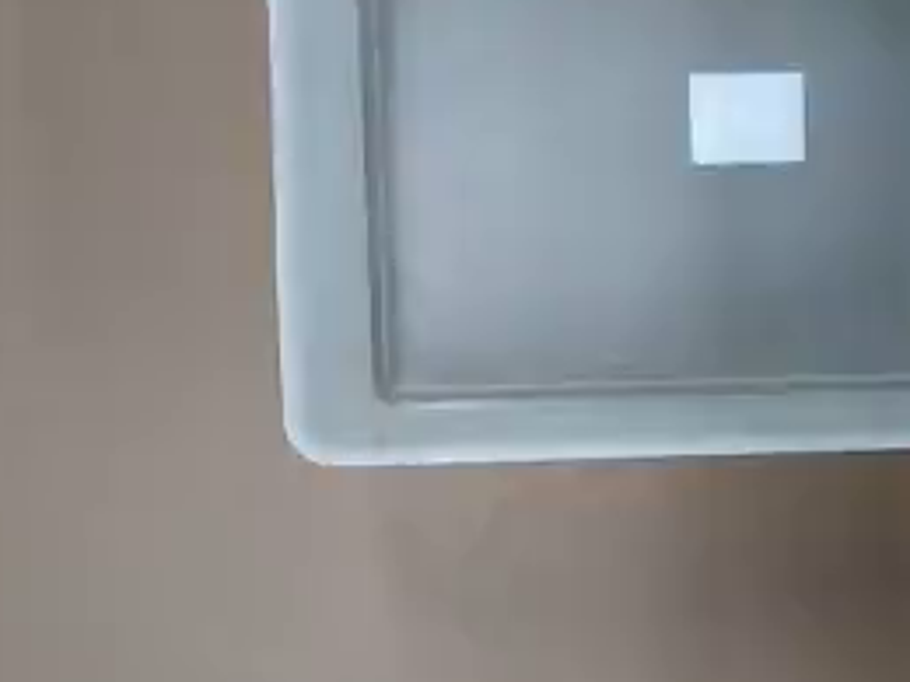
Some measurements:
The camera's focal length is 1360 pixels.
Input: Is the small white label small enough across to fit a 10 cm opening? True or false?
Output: true
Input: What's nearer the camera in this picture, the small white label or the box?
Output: The box is nearer the lens.
